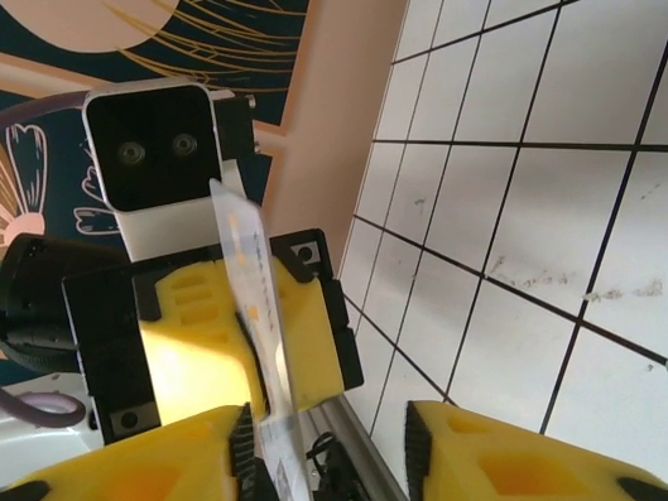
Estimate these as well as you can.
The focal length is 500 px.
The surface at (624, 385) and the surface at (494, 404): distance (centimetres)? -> around 10.3 centimeters
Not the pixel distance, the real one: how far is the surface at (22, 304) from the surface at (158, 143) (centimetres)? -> around 11.9 centimeters
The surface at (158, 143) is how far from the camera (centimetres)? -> around 17.0 centimeters
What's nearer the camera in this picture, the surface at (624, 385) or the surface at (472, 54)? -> the surface at (624, 385)
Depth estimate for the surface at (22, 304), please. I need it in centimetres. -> around 22.6 centimeters
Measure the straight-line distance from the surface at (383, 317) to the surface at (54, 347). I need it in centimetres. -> around 34.8 centimeters
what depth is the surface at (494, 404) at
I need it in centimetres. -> around 34.4 centimeters
